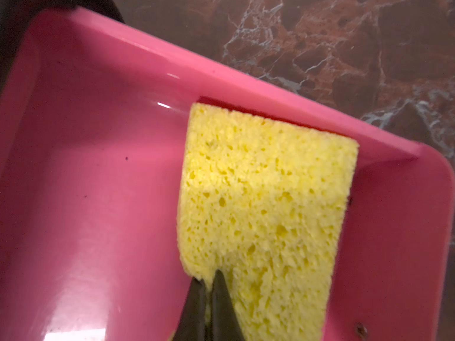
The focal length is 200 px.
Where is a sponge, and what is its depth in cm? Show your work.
Location: (263, 208)
Endpoints: (177, 213), (338, 244)
Size in pixels = sqrt((338 - 177)**2 + (244 - 213)**2) = 164 px
Real size ~ 7.3 cm
Depth = focal length * real size / size in pixels = 200 * 7.3 / 164 = 8.9 cm
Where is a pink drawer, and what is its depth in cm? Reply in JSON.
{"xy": [82, 171], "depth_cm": 9.3}
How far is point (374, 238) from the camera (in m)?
0.10
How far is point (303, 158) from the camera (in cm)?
9.0
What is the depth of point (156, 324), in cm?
9.6
